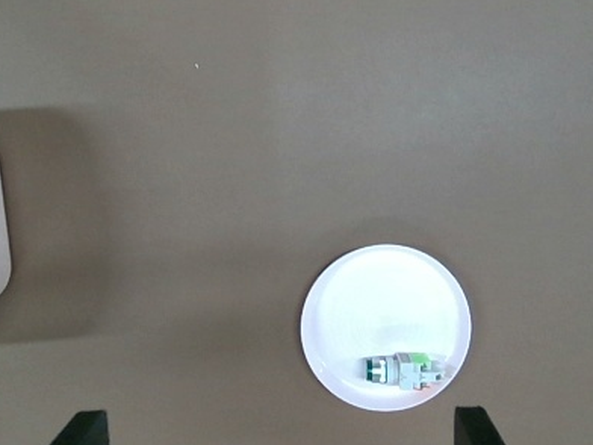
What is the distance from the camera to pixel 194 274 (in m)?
0.652

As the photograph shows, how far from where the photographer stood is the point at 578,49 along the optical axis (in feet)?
1.987

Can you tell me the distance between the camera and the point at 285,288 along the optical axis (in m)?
0.649

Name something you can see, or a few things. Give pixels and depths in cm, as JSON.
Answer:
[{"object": "plate", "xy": [363, 297], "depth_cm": 64.1}]

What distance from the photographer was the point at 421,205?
632 millimetres

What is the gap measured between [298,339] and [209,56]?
1.060 ft

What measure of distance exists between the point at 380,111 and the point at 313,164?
0.300 ft

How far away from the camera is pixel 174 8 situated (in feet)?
2.041

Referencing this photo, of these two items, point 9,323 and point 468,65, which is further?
point 9,323

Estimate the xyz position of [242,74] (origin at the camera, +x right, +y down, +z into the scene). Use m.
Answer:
(-0.057, -0.158, 0.626)

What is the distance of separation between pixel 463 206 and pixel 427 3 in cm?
22.0

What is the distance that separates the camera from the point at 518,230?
2.065 ft

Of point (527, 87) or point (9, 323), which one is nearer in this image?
point (527, 87)

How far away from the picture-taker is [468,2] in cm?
60.6

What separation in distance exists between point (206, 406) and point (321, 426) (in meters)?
0.131

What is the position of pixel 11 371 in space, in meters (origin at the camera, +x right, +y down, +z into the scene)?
(-0.321, 0.168, 0.674)

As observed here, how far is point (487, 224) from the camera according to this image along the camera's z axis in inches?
24.83
